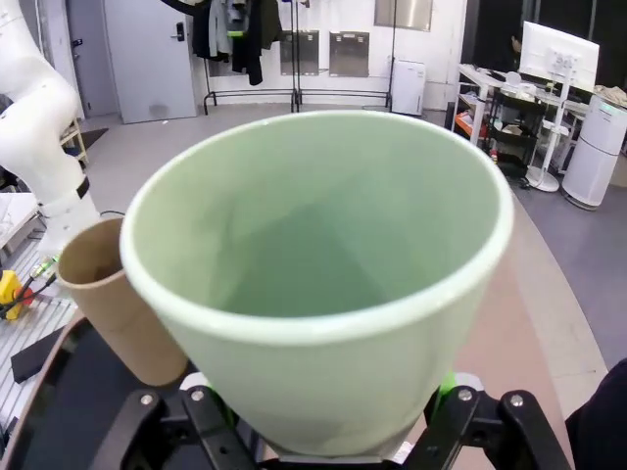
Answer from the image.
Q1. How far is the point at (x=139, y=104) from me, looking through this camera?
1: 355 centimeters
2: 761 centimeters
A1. 1

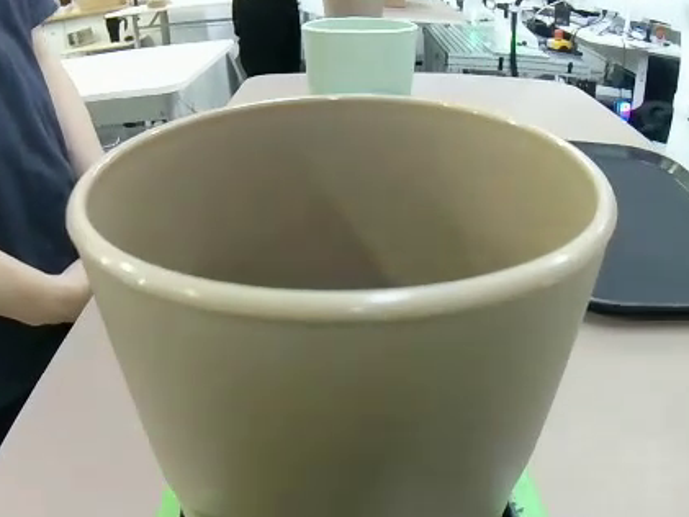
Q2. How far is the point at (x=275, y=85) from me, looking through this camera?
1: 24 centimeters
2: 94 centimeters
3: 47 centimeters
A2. 2

